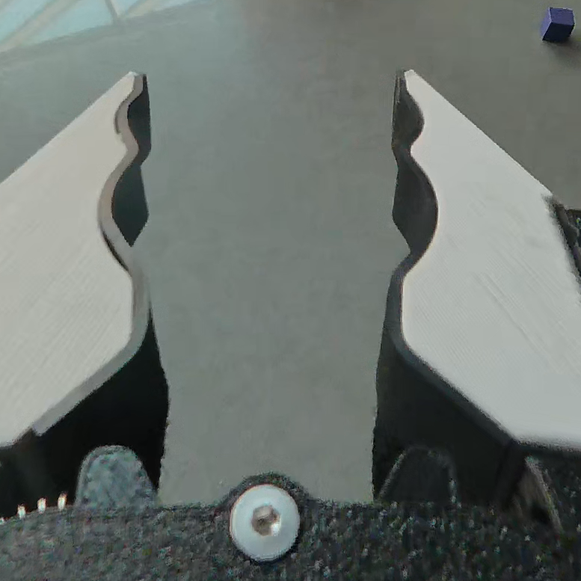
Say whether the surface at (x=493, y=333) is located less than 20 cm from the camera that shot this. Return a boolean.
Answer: true
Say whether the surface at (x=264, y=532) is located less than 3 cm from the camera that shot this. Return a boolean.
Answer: false
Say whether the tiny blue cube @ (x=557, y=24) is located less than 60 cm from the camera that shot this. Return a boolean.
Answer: true
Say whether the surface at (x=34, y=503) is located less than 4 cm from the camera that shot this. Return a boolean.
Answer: false
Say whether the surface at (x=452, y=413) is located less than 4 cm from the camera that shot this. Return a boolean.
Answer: false
